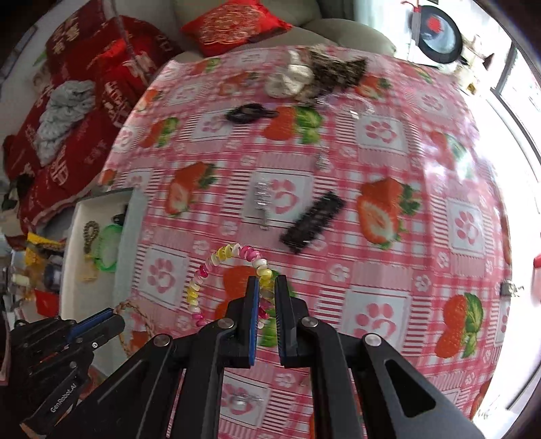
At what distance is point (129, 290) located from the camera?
0.783 ft

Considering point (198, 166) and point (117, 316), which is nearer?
point (117, 316)

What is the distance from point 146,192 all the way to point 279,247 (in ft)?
0.758

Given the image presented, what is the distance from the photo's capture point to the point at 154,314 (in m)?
0.227

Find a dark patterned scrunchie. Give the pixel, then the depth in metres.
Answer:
(332, 71), 0.248 metres

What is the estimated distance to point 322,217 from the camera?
0.211 metres

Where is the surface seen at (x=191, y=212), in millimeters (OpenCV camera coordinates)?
(-95, -24, 257)

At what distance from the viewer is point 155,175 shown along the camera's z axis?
0.299 metres

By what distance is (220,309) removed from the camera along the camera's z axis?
21.2 centimetres

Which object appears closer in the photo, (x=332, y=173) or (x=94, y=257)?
(x=332, y=173)

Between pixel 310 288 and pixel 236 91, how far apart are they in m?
0.354

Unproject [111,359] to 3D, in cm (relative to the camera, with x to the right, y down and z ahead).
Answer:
(-24.6, 20.6, 21.5)

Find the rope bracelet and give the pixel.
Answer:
(135, 311)

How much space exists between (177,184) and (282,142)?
0.159m

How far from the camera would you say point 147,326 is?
22.4cm

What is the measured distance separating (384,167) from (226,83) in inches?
13.33

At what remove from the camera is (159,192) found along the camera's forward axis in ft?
0.933

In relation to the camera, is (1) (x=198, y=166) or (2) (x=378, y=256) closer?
(2) (x=378, y=256)

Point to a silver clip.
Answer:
(262, 199)

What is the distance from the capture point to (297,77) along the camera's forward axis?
0.845ft

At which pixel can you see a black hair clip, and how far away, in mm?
[313,223], 211 mm

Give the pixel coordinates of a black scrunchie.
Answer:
[249, 113]
